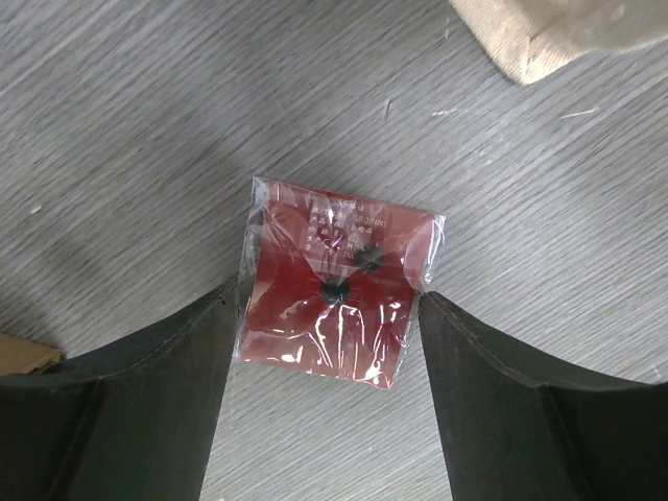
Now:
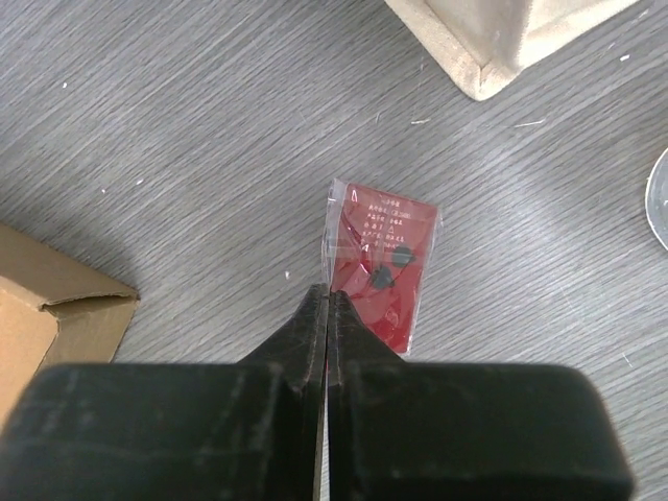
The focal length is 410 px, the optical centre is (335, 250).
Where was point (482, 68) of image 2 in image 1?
[532, 39]
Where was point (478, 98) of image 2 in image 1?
[524, 82]
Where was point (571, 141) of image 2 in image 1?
[625, 135]
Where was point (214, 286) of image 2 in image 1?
hidden
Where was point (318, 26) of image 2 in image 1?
out of view
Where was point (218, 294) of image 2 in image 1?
hidden
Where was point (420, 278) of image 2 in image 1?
moved
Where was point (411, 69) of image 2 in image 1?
[433, 37]
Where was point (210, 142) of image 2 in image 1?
[141, 147]
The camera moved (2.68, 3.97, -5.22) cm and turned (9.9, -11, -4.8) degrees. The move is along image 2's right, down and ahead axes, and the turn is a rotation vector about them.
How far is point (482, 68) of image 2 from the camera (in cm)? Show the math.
Match in image 1: (532, 39)
Lens distortion: small
Corrected for the turn = (532, 39) rotated by (-9.9, 11, 4.8) degrees = (637, 124)
Shift in x = 637 - 482 = 155 px
Pixels from centre = 637 - 335 = 302 px
Depth = (focal length * move right - pixels from centre * move ahead) / shift = (410 * 2.68 - 302 * (-5.22)) / 155 = (1098.8 - (-1576.44)) / 155 = 2675.24 / 155 = 17.3 cm
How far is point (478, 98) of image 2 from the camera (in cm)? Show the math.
Match in image 1: (524, 82)
Lens distortion: small
Corrected for the turn = (524, 82) rotated by (-9.9, 11, 4.8) degrees = (628, 166)
Shift in x = 628 - 478 = 150 px
Pixels from centre = 628 - 335 = 293 px
Depth = (focal length * move right - pixels from centre * move ahead) / shift = (410 * 2.68 - 293 * (-5.22)) / 150 = (1098.8 - (-1529.46)) / 150 = 2628.26 / 150 = 17.5 cm
